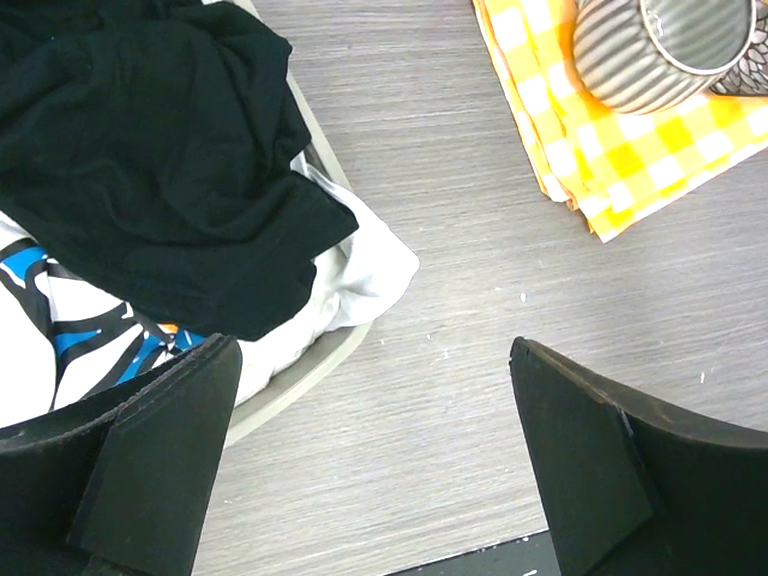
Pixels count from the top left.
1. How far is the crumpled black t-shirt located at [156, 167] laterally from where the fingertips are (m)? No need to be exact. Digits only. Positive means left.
+0.12
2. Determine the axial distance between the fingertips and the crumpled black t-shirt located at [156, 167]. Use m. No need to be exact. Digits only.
0.13
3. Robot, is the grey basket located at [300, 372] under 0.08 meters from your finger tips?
No.
